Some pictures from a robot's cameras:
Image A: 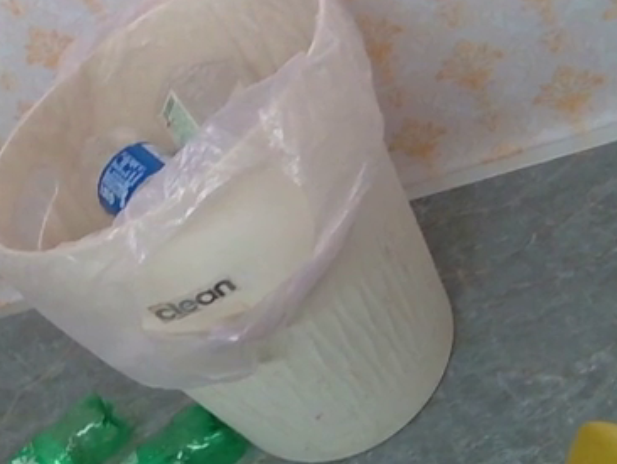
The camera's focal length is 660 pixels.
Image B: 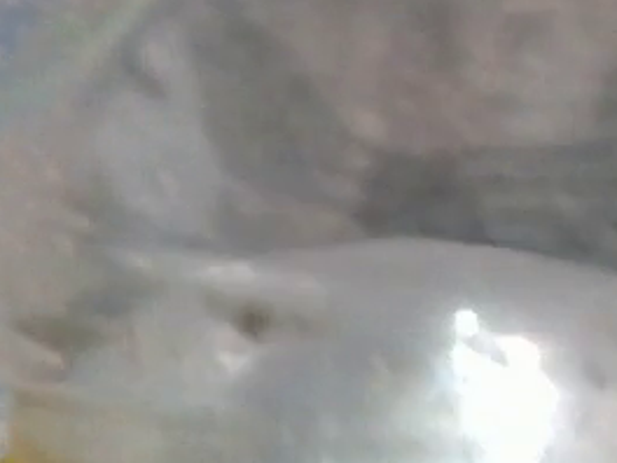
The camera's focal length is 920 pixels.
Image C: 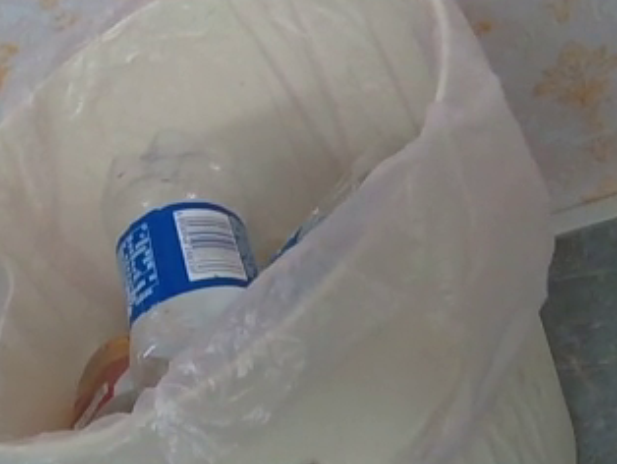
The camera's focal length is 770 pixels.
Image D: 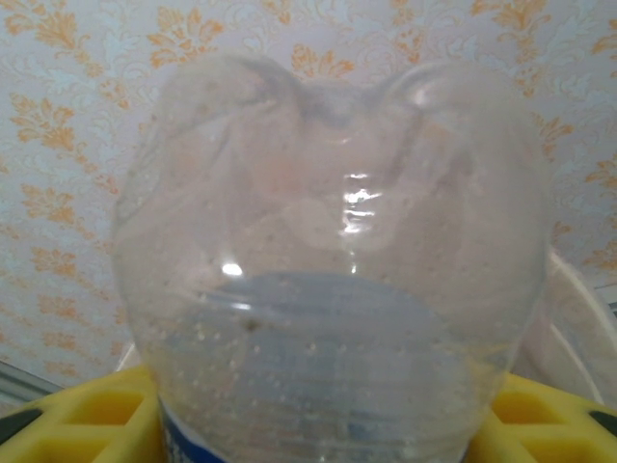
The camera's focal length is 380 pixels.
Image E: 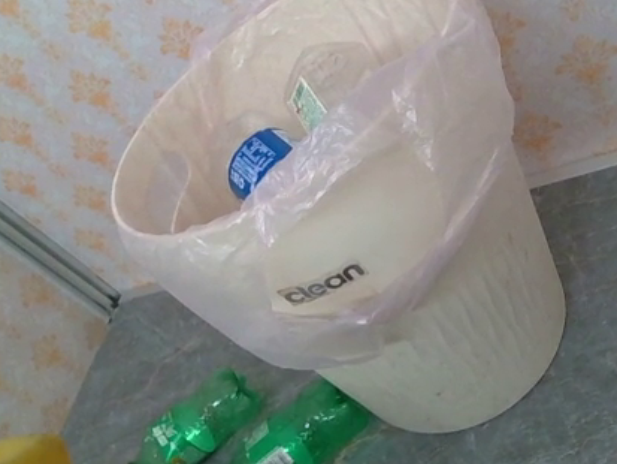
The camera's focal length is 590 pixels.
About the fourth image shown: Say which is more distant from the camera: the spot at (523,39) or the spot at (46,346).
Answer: the spot at (46,346)
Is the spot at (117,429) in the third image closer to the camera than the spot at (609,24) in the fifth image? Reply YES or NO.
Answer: YES
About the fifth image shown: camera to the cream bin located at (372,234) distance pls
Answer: 29.7 centimeters
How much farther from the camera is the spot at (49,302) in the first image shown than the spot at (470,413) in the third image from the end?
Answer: 9.7 centimeters
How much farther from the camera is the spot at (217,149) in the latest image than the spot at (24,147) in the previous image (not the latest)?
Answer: 18.3 centimeters
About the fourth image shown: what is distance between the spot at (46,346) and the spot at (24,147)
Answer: 37.4 centimeters
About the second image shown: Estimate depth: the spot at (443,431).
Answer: 6.2 centimeters
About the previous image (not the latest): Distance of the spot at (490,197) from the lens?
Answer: 34.6 centimeters
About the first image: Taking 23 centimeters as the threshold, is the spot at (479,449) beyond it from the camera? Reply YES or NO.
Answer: YES
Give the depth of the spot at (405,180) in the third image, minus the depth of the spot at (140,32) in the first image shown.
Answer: -30.9 centimeters
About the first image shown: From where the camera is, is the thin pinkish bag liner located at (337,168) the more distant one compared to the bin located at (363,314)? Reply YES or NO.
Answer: NO
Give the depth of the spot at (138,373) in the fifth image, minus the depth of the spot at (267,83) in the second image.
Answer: 70.3 centimeters
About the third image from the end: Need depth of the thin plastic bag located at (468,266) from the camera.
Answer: 20.9 centimeters
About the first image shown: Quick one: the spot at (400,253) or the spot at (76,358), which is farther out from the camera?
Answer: the spot at (76,358)
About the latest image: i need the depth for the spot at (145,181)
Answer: 43.6 centimeters
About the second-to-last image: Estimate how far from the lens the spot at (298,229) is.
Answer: 27.6 centimeters
